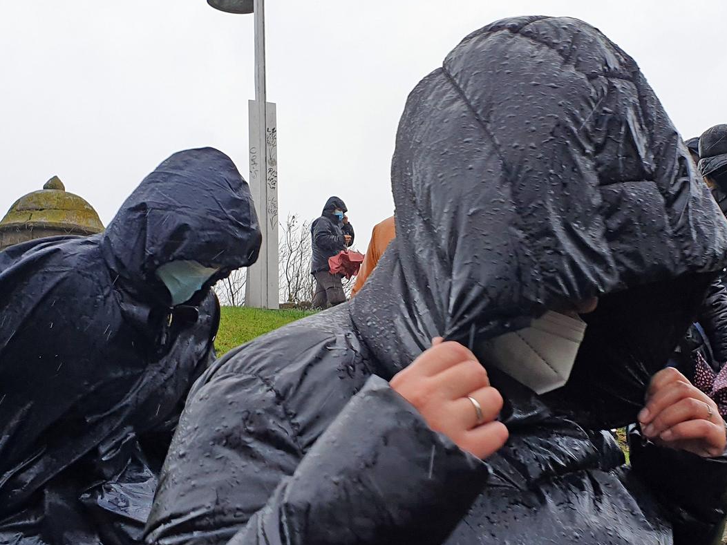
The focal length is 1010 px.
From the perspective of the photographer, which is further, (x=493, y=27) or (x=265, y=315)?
(x=265, y=315)

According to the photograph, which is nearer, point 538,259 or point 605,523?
point 538,259

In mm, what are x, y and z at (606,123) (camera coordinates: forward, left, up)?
(1171, -283, 174)

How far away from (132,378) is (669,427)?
235cm

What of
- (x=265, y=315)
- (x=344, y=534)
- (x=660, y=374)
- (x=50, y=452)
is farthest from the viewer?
(x=265, y=315)

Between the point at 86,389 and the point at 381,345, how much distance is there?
7.24ft

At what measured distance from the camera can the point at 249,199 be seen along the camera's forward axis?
3.64 m

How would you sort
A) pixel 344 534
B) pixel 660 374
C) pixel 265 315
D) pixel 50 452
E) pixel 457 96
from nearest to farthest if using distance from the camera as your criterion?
pixel 344 534 < pixel 457 96 < pixel 660 374 < pixel 50 452 < pixel 265 315

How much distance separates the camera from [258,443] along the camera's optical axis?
3.99 ft

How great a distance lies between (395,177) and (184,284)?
2310 mm

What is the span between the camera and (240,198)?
355 centimetres

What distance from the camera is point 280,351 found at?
132cm

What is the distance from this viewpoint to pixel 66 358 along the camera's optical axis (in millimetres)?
3225

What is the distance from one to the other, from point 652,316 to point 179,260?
7.29 ft

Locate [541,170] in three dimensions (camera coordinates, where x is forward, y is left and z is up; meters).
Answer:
(1.12, -0.20, 0.11)

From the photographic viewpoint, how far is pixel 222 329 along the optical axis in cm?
1214

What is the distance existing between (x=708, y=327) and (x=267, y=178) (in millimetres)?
13400

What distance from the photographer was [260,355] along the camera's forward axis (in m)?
1.32

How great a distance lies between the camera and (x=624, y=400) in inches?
56.1

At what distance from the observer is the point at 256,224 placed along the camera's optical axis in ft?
11.7

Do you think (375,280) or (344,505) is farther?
(375,280)

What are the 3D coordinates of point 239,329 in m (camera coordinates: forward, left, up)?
(12.47, 1.51, -0.70)

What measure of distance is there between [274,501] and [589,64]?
2.05 feet
